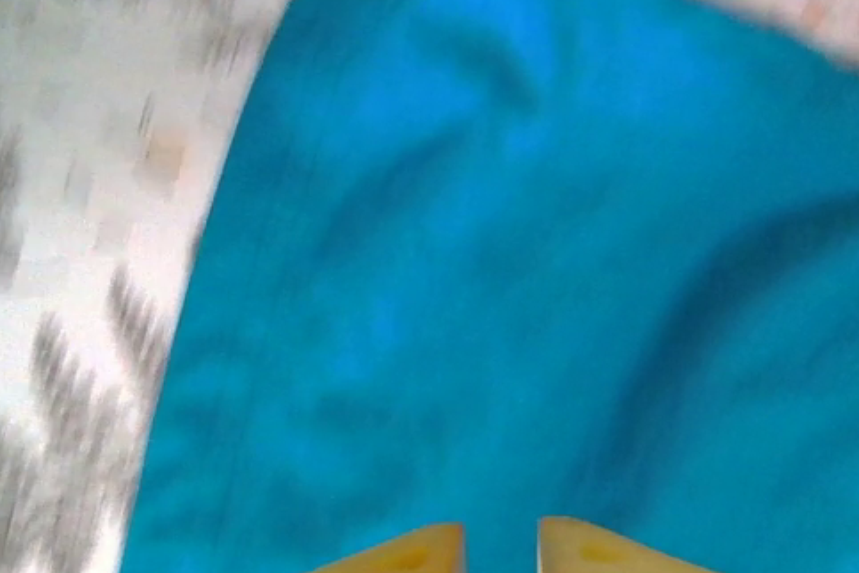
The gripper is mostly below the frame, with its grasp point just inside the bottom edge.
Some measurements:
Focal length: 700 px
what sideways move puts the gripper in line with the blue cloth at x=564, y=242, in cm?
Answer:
1.9 centimetres right
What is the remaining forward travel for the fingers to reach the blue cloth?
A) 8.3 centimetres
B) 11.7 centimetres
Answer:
B
